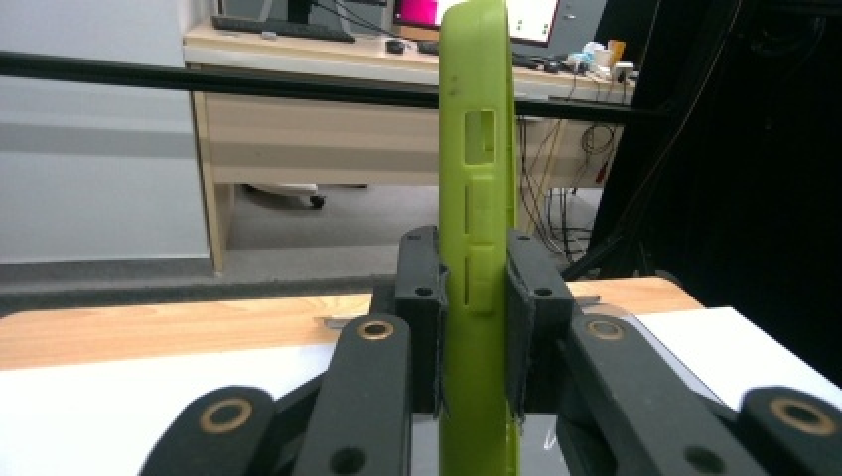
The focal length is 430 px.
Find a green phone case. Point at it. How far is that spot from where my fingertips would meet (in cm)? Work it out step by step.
Where the fingertips would meet: at (462, 262), depth ≈ 11.2 cm
Green phone case: at (479, 238), depth ≈ 9.1 cm
Forward = object depth − fingertip depth = 9.1 − 11.2 = -2.1 cm
Right of the fingertips ≈ 0.2 cm
Down from the fingertips ≈ -0.6 cm
Total distance = √(forward² + right² + down²) = √((-2.1)² + 0.2² + (-0.6)²) = 2.2 cm
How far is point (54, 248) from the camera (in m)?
1.29
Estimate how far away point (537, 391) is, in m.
0.08
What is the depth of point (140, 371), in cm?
34.3
